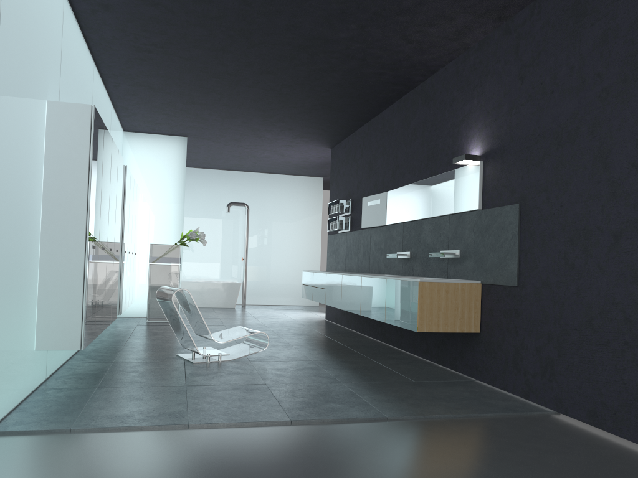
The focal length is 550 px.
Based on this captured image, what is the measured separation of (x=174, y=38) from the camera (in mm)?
6452

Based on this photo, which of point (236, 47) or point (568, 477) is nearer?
point (568, 477)

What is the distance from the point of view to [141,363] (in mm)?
6288

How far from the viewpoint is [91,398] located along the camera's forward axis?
4661 mm

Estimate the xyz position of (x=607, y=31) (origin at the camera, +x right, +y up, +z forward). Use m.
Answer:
(2.27, 1.73, 4.34)

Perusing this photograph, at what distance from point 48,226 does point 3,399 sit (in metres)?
1.57

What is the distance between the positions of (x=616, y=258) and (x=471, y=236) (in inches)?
82.8

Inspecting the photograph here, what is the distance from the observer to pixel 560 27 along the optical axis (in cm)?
489

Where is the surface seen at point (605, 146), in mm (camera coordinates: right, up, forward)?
(2235, 816, 4313)

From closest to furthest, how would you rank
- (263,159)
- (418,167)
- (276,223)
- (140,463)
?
(140,463)
(418,167)
(263,159)
(276,223)

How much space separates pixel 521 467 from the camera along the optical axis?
343 cm

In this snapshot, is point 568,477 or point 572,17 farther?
point 572,17

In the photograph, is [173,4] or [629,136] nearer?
[629,136]

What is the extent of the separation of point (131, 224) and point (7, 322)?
5.49 m

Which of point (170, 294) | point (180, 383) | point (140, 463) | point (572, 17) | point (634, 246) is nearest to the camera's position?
point (140, 463)

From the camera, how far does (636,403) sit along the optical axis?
12.9 ft

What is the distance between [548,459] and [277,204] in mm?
12836

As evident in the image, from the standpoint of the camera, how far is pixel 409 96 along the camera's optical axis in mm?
8132

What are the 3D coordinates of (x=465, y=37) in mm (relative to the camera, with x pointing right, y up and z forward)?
(1624, 2381, 6138)

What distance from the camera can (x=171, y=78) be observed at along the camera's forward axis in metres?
7.90

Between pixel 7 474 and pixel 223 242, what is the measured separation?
41.1 feet

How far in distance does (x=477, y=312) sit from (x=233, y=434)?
3157 millimetres

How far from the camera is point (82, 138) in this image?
16.3 feet
